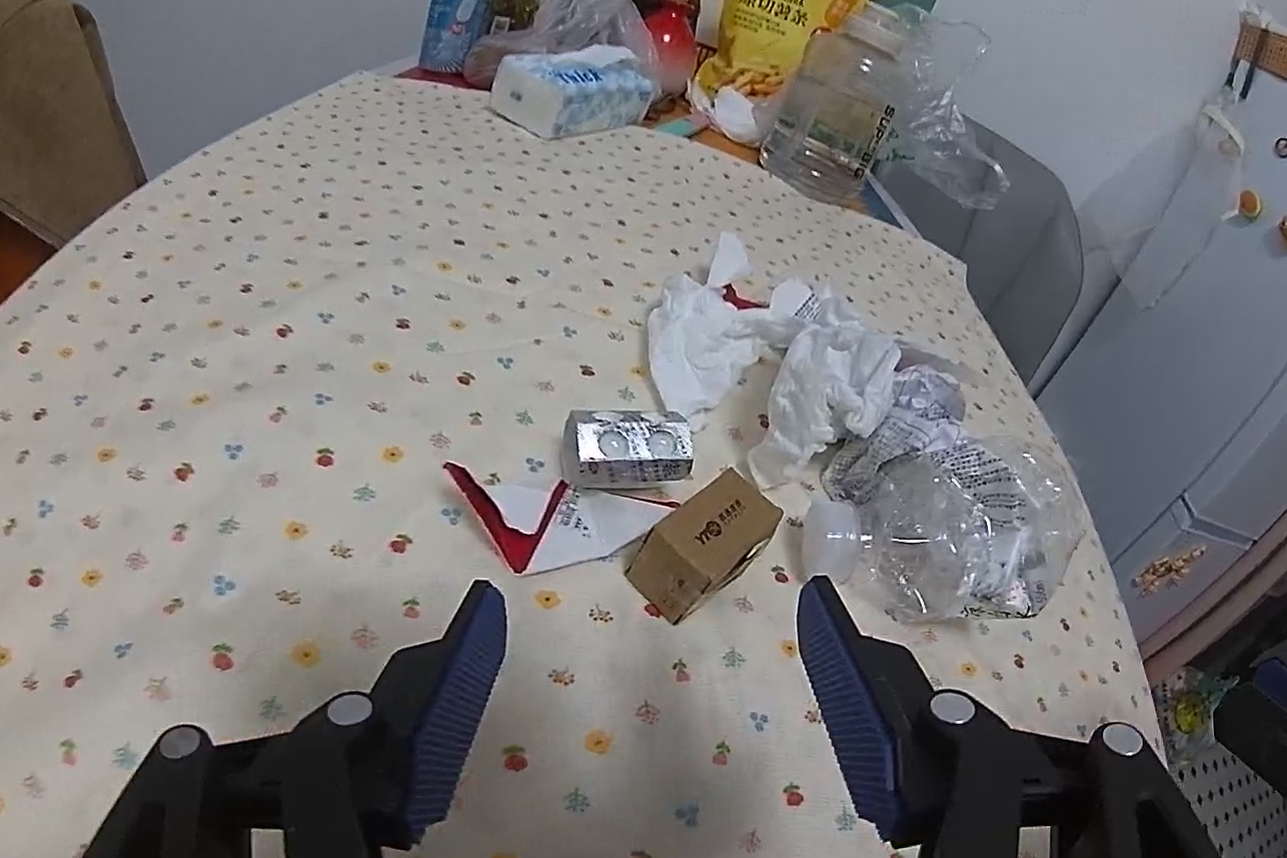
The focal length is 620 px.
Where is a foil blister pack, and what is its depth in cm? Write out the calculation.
Pixel: (629, 448)
Edge pixels: (562, 451), (693, 451)
Span in the image = 693 − 562 = 131 px
Physical span ≈ 4.7 cm
Depth = focal length × physical span / span in the image = 620 × 4.7 / 131 = 22.2 cm
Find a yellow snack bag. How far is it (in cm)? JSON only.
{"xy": [774, 28], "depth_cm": 68.6}
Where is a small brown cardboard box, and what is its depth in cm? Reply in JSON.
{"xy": [701, 546], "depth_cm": 19.4}
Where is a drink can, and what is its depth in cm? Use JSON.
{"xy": [456, 22], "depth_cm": 54.7}
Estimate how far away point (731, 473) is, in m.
0.221
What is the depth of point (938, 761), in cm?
6.4
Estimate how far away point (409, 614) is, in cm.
17.7
